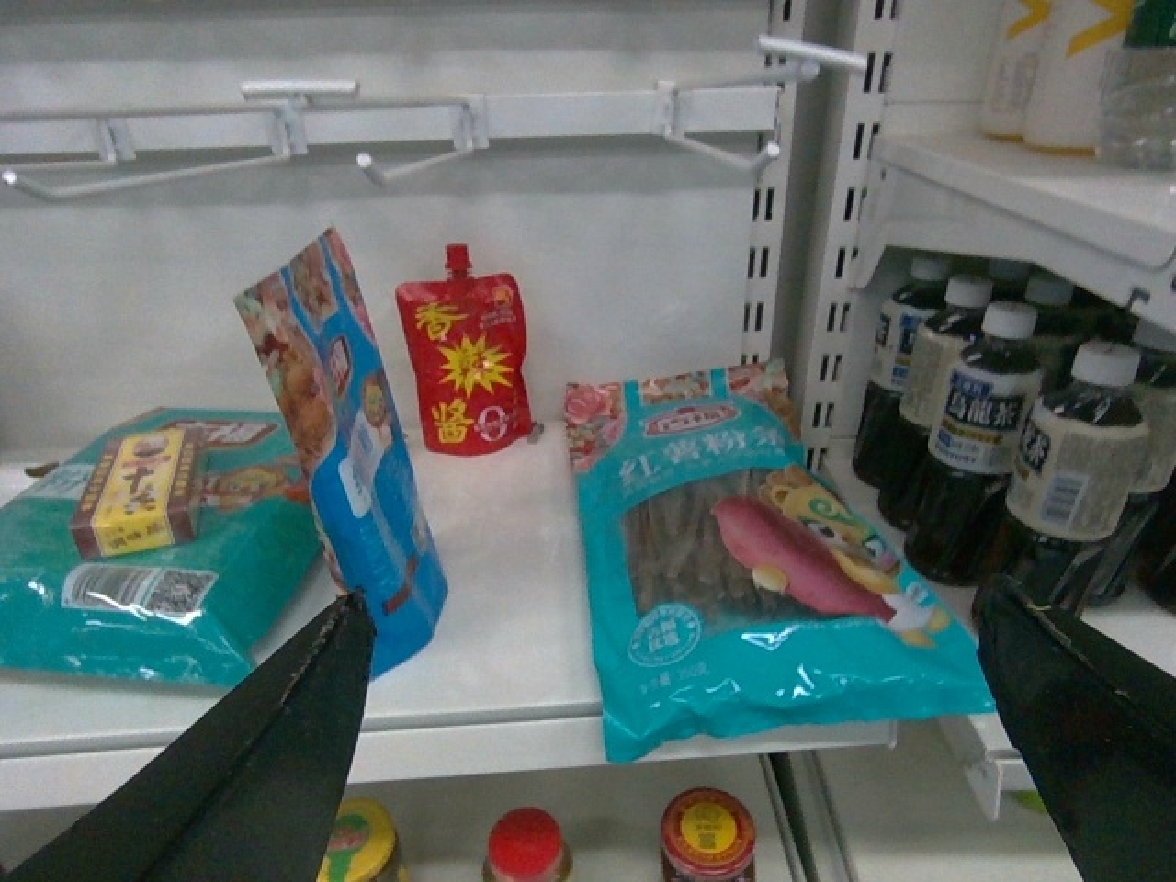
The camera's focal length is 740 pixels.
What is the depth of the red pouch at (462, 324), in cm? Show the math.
Real size ≈ 17.6 cm
Endpoints: (446, 244), (489, 451)
Size in the image = √((489 - 446)² + (451 - 244)²) = 211 px
Depth = focal length · real size / size in the image = 740 · 17.6 / 211 = 61.7 cm
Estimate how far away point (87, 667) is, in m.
0.39
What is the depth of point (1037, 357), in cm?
48.2
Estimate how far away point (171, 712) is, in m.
0.40
